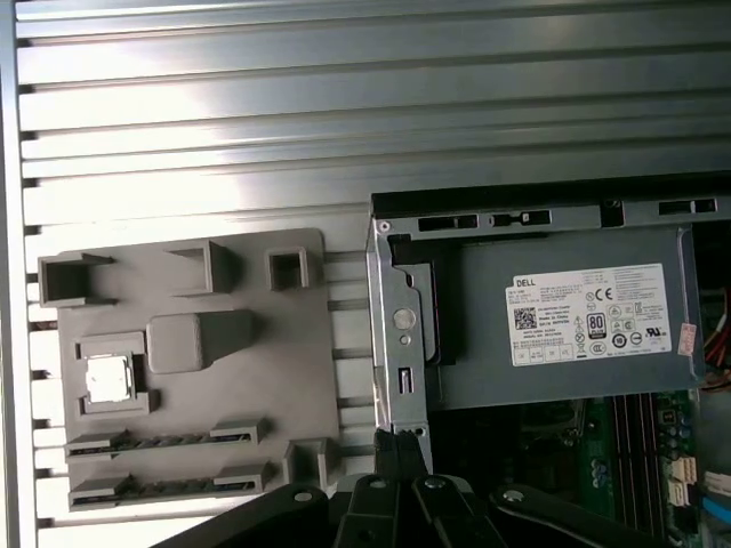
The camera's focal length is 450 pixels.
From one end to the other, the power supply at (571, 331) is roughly 5 inches.
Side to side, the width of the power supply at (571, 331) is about 3 inches.
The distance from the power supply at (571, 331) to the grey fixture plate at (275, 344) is 9 inches.
